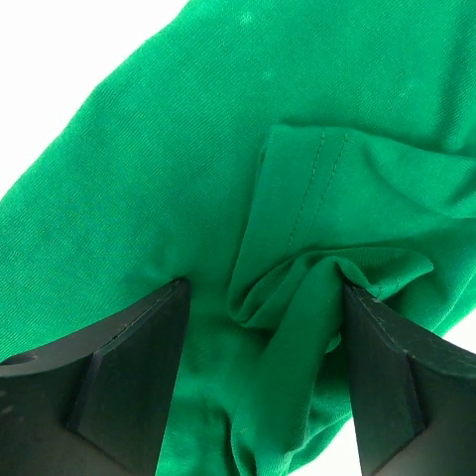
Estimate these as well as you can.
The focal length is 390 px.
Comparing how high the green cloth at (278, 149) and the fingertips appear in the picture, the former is higher.
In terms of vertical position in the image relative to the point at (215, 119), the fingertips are further down.
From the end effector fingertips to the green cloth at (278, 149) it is 0.053 m.
